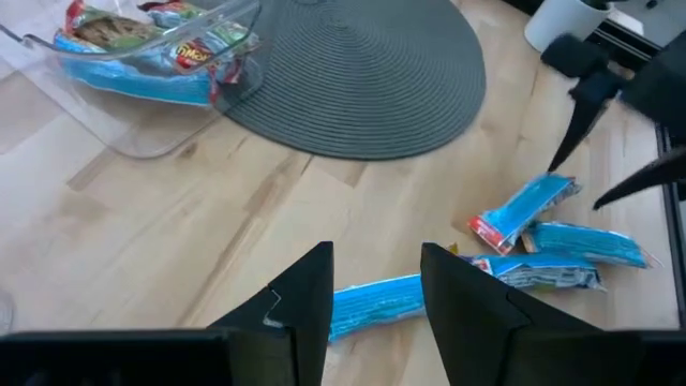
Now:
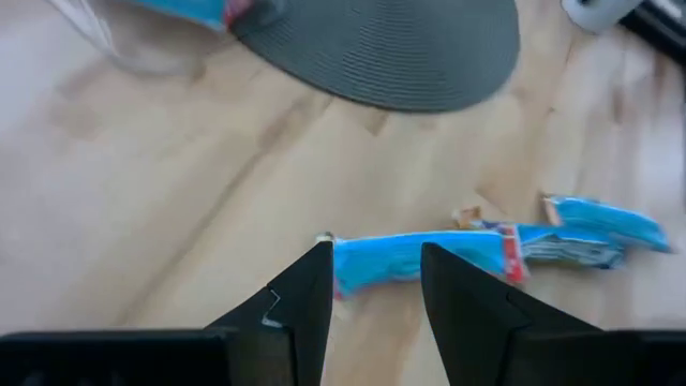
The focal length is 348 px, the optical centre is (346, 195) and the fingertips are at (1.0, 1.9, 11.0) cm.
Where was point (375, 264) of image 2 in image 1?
[360, 311]
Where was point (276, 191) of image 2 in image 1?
[266, 251]
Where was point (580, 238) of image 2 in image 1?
[550, 264]
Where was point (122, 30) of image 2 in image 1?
[122, 122]
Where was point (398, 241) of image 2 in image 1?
[379, 288]
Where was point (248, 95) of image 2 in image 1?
[235, 164]
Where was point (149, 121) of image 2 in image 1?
[150, 200]
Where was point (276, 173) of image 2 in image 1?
[265, 234]
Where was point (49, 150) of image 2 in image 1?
[63, 239]
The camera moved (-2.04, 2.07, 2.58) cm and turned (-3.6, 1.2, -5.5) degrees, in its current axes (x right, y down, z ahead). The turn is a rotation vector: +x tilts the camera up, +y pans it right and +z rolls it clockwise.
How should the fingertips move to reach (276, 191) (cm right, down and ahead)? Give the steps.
In image 1: (266, 251)
Lens distortion: small
Corrected for the turn = (266, 251) rotated by (3.6, -1.2, 5.5) degrees = (255, 221)
Parallax in y = 221 - 191 = 30 px
Pixels from centre = 221 - 195 = 26 px
Depth = (focal length * move down - pixels from centre * move ahead) / parallax = (348 * 2.07 - 26 * 2.58) / 30 = (720.36 - 67.08) / 30 = 653.28 / 30 = 21.8 cm
Right of the camera = (x - centre x) * depth / focal length = (276 - 346) * 21.8 / 348 = -4.4 cm
Down from the camera = (y - centre y) * depth / focal length = (191 - 195) * 21.8 / 348 = -0.3 cm
Offset = (right, down, depth) - fingertips = (-4.4, -0.3, 21.8) - (1.0, 1.9, 11.0) = (-5.4, -2.2, 10.8) cm
Would closing now pinch that exact spot? no
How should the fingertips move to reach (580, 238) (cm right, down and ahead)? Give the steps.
In image 1: (550, 264)
Lens distortion: small
Corrected for the turn = (550, 264) rotated by (3.6, -1.2, 5.5) degrees = (532, 259)
Parallax in x = 532 - 580 = -48 px
Pixels from centre = 532 - 346 = 186 px
Depth = (focal length * move right - pixels from centre * move ahead) / parallax = (348 * (-2.04) - 186 * 2.58) / (-48) = (-709.92 - 479.88) / (-48) = -1189.8 / (-48) = 24.8 cm
Right of the camera ≈ 16.9 cm
Down from the camera ≈ 3.1 cm
Offset = (right, down, depth) - fingertips = (16.9, 3.1, 24.8) - (1.0, 1.9, 11.0) = (15.9, 1.2, 13.8) cm
Would closing now pinch that exact spot? no
